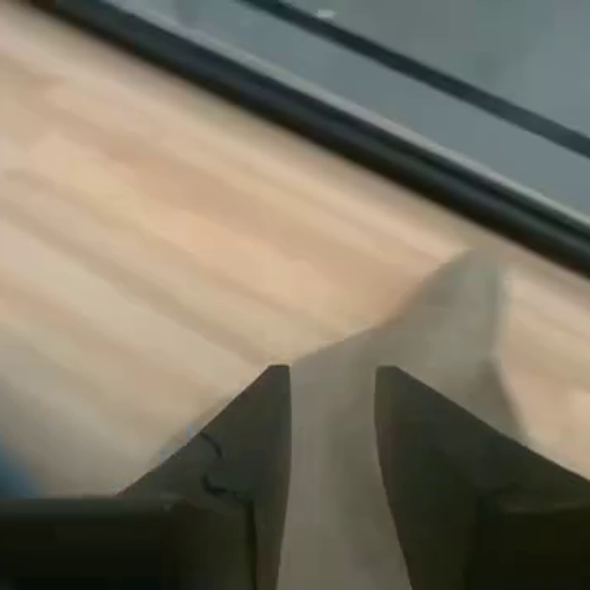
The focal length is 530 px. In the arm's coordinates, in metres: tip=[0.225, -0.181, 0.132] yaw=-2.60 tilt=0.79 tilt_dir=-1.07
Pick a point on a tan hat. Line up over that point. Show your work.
Tan hat: at (423, 351)
Spot straight below the gripper: (296, 477)
Error right in the image ~ 0.067 m
Error up in the image ~ 0.063 m
Image right, in the arm's axes = (cos(yaw), sin(yaw)) = (cos(-2.60), sin(-2.60)) = (-0.857, -0.516)
Image up, in the arm's axes = (-sin(yaw), cos(yaw)) = (0.516, -0.857)
Move = error right * image right + error up * image up = 0.067 * (-0.857, -0.516) + 0.063 * (0.516, -0.857) = (-0.025, -0.089) m
Target = tip + move = (0.225, -0.181) + (-0.025, -0.089) = (0.200, -0.270) m
Length of the move = sqrt((-0.025)**2 + (-0.089)**2) = 0.092 m
Already lined up (within 0.02 m)? 0.092 >= 0.02, so no
